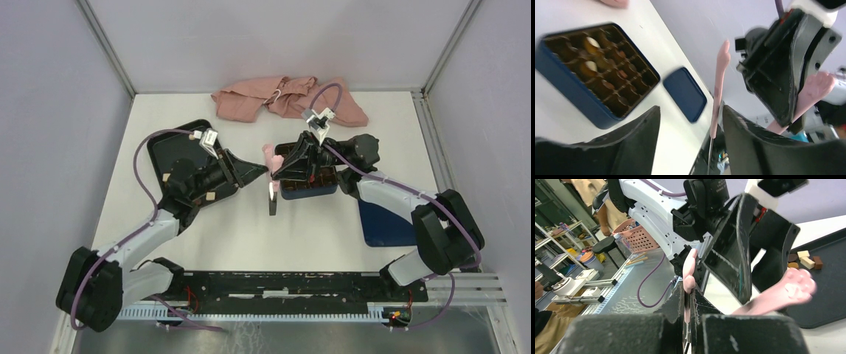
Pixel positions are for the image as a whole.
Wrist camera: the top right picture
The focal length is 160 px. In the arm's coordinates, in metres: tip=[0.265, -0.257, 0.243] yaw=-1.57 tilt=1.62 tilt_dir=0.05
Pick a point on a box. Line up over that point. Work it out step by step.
Box: pixel (567, 87)
Spot straight below the gripper: (590, 164)
Error right in the picture ≈ -0.091 m
Error up in the picture ≈ 0.095 m
Picture right, in the arm's axes = (cos(yaw), sin(yaw)) = (cos(-1.57), sin(-1.57)) = (0.001, -1.000)
Picture up, in the arm's axes = (-sin(yaw), cos(yaw)) = (1.000, 0.001)
Move = error right * picture right + error up * picture up = -0.091 * (0.001, -1.000) + 0.095 * (1.000, 0.001) = (0.095, 0.091) m
Goal = tip + move = (0.265, -0.257) + (0.095, 0.091) = (0.360, -0.166) m
Distance to move = sqrt(0.095^2 + 0.091^2) = 0.132 m
Already lined up (within 0.02 m)? 0.132 >= 0.02, so no
